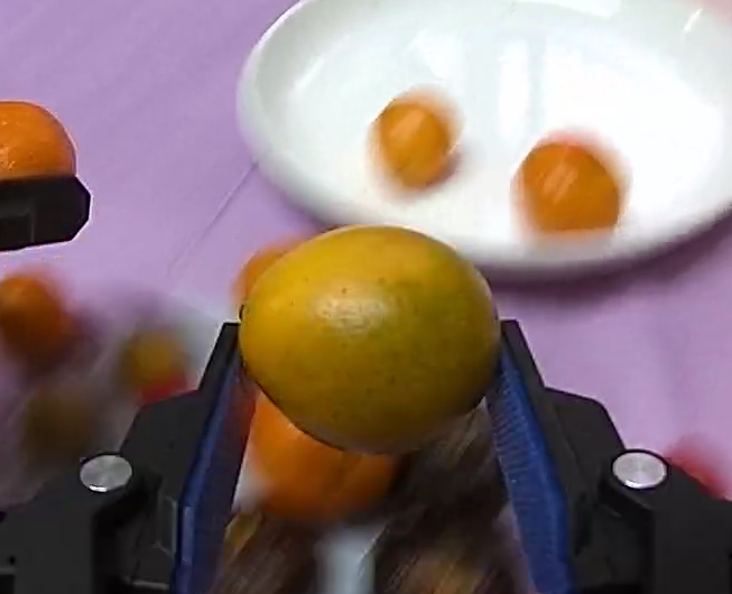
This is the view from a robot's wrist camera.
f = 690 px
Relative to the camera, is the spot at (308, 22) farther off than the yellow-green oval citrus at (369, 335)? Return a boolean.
True
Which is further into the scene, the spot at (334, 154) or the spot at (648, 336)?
The spot at (334, 154)
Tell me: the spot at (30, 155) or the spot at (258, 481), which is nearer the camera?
The spot at (30, 155)
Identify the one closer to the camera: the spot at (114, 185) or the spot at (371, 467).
The spot at (371, 467)
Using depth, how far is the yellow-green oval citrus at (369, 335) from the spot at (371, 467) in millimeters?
96 mm
